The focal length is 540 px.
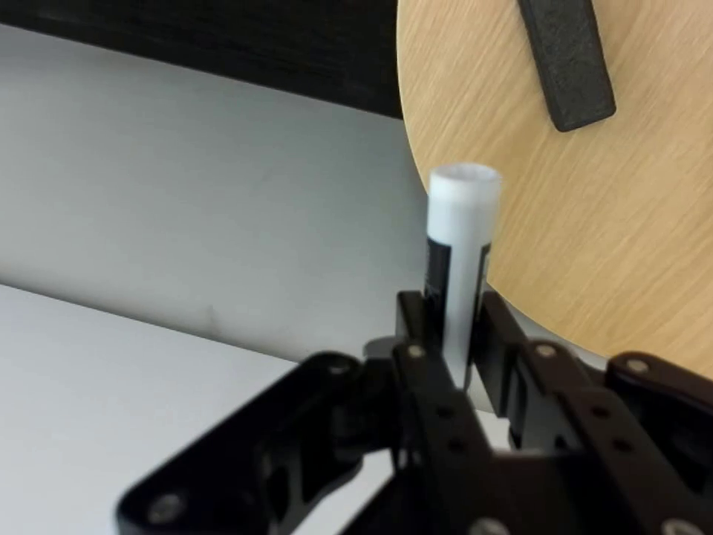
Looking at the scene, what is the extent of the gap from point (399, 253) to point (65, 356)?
1.468 ft

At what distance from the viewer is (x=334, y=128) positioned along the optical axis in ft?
3.61

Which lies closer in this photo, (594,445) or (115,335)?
(594,445)

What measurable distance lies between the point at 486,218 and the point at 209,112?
100.0 cm

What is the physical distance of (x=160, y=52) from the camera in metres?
1.28

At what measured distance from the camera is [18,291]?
0.58 metres

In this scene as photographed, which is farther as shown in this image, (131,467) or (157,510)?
(131,467)

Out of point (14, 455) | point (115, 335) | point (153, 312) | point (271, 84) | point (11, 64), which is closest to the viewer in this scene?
point (14, 455)

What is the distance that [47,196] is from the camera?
28.75 inches

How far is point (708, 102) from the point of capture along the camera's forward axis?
0.47 metres

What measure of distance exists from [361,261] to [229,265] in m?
0.18

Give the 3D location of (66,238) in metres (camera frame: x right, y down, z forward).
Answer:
(-0.360, -0.036, 0.670)

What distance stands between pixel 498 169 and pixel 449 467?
0.49 meters

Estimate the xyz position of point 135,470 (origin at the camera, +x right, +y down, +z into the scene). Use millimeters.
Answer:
(-182, 167, 445)

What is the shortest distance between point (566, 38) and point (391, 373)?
0.40 meters

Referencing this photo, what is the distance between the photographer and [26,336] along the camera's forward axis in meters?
0.53

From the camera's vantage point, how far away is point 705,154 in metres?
0.49

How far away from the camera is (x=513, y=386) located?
0.13 m

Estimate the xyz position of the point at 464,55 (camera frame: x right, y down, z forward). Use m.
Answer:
(0.094, -0.186, 0.480)

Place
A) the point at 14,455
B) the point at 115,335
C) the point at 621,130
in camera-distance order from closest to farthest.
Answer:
the point at 14,455, the point at 621,130, the point at 115,335

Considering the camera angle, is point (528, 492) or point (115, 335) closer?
point (528, 492)

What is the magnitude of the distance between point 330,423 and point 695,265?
566 mm

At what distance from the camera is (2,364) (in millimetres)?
501
